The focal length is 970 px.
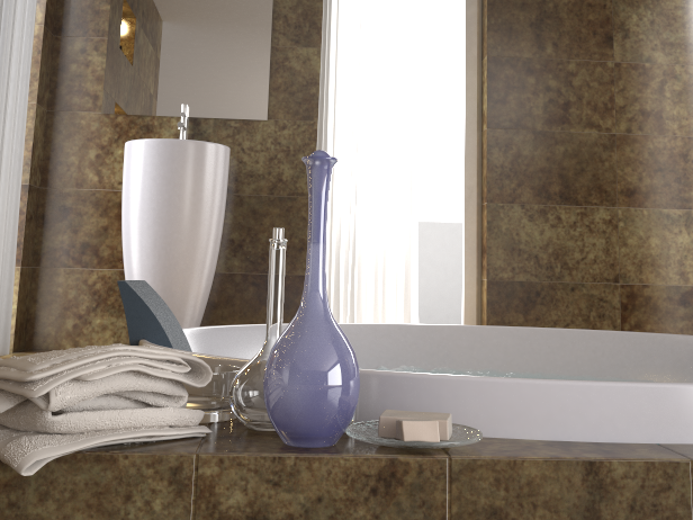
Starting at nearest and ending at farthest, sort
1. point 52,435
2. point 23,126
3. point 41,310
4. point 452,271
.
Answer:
1. point 52,435
2. point 23,126
3. point 41,310
4. point 452,271

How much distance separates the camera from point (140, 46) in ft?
14.8

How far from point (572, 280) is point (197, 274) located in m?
1.75

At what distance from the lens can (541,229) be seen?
4.64 meters

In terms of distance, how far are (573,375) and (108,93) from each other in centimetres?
255

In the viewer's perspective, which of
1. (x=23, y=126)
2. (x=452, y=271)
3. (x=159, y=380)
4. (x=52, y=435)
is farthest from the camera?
(x=452, y=271)

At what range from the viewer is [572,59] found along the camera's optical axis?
4659 mm

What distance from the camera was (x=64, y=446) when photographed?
1292 mm

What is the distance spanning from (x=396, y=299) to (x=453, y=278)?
2726mm

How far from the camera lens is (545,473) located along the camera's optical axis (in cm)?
137

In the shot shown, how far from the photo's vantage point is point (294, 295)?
14.9ft

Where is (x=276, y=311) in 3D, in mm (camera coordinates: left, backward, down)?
(109, -1555, 76)

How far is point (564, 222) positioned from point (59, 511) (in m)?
3.63

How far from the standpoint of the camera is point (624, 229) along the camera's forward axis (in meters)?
4.66

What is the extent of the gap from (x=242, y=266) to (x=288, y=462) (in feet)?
10.6

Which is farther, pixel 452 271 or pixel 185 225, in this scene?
pixel 452 271

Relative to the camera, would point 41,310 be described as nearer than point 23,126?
No

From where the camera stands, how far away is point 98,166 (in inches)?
177

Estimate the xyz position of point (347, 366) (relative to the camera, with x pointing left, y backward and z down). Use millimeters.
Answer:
(-1, -1390, 142)

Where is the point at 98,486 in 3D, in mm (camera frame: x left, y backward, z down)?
(318, -1330, 284)

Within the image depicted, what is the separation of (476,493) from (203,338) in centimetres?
144

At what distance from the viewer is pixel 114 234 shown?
4.50 meters

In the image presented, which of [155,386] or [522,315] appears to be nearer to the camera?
[155,386]
